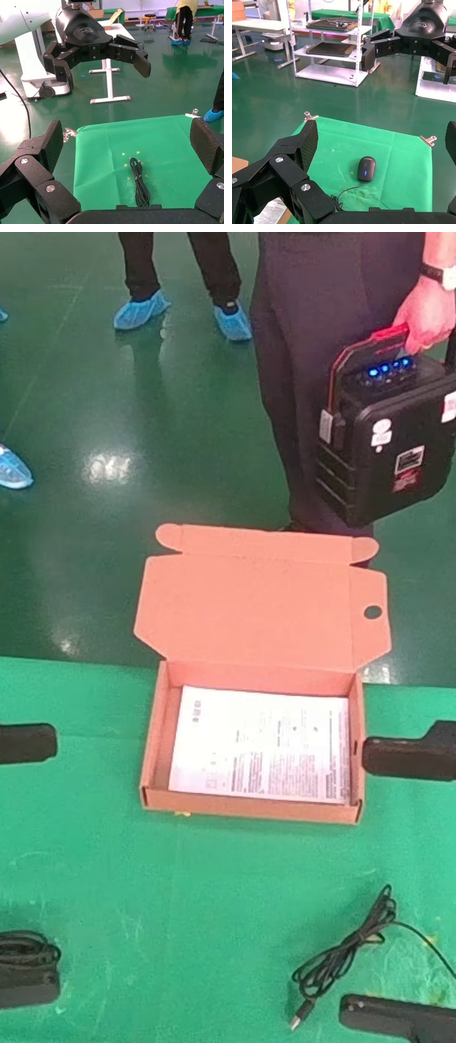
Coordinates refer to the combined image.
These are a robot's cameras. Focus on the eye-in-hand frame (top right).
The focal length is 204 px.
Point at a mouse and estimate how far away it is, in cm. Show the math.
Position in the image: (366, 168)
Edge pixels: (364, 181), (368, 156)
Size in pixels = √((368 - 364)² + (181 - 156)²) = 25 px
True size ≈ 8.5 cm
Depth = focal length · true size / size in pixels = 204 · 8.5 / 25 = 69.4 cm
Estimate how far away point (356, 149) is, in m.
0.810
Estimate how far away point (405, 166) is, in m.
0.748
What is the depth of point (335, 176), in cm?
69.9
